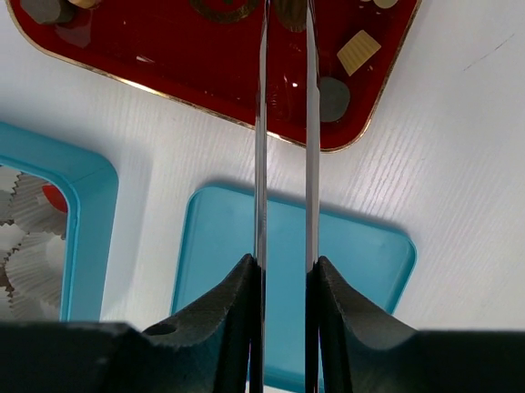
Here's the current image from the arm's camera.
In order to align with the vacant crinkled paper cup at column 35, row 266, should the arm translate left or right?
Answer: The lateral correction needed for the vacant crinkled paper cup at column 35, row 266 is to the left.
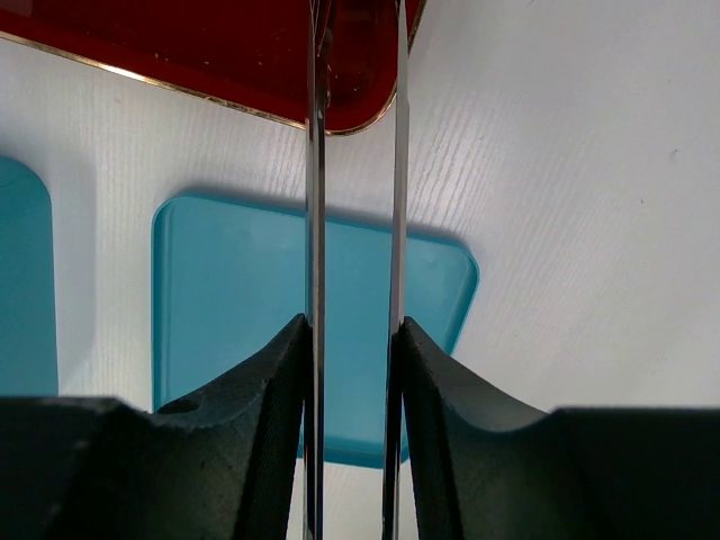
In order to align with the red tray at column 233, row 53, should the arm translate left or right?
Answer: The lateral correction needed for the red tray is to the left.
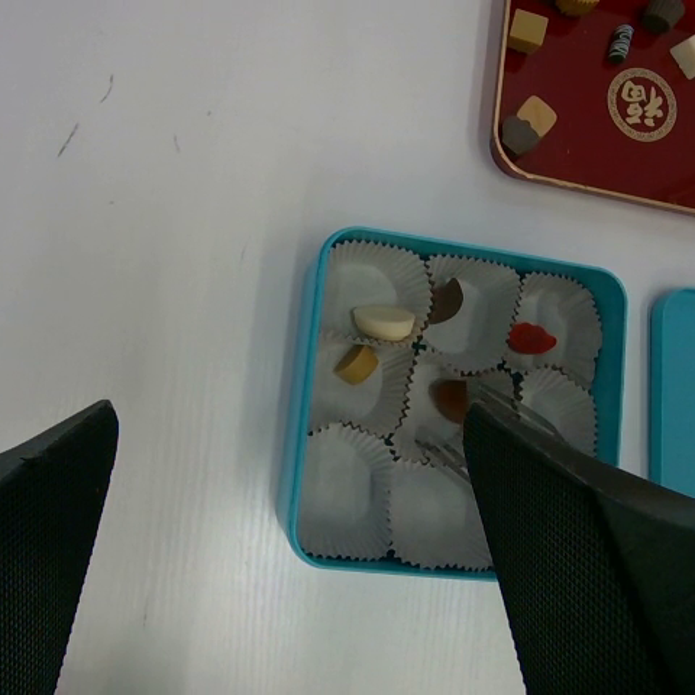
In order to align with the vacant crinkled paper cup at column 348, row 462, should the arm translate left or right?
Answer: The lateral correction needed for the vacant crinkled paper cup at column 348, row 462 is to the right.
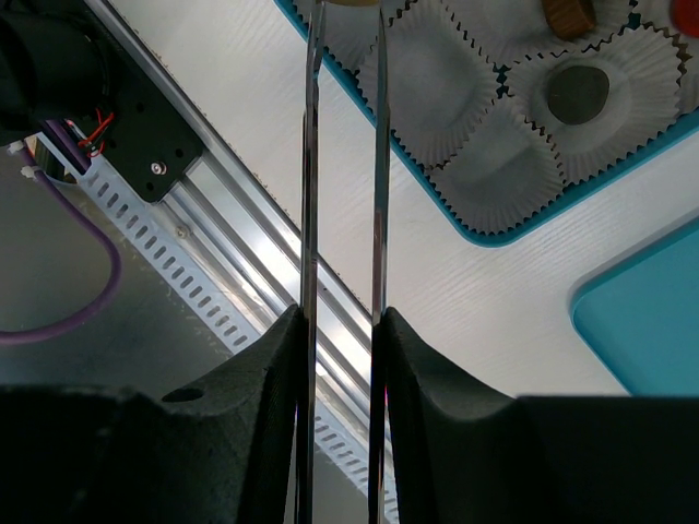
In order to align with the vacant crinkled paper cup at column 442, row 84, should the arm translate left or right?
Answer: The lateral correction needed for the vacant crinkled paper cup at column 442, row 84 is to the right.
